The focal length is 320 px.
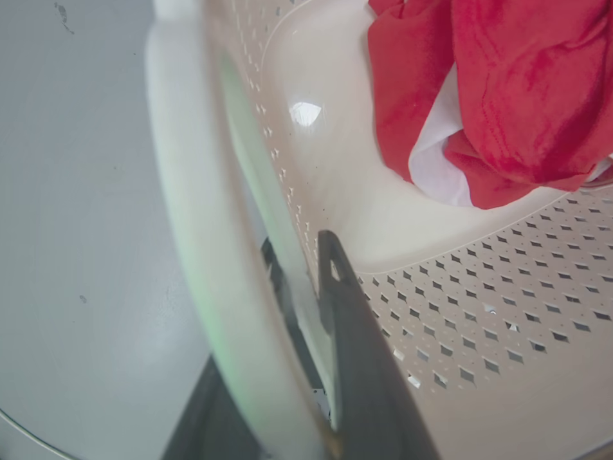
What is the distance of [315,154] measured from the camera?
249 millimetres

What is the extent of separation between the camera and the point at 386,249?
0.932ft

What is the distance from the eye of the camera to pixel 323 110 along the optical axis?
9.42 inches

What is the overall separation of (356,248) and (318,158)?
83 mm

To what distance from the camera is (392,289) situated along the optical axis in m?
0.264

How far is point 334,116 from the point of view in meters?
0.241

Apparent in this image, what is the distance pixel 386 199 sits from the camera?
269mm

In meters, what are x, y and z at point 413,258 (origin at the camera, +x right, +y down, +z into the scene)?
(0.097, 0.026, 0.286)

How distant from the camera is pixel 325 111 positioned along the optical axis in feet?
0.785

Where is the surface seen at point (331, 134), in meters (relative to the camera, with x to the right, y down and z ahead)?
(0.020, -0.075, 0.246)

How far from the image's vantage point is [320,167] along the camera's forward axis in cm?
25.2

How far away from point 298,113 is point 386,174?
3.43 inches

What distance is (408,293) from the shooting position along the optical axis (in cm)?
25.5

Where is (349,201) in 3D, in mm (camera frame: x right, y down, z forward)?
(36, -24, 264)
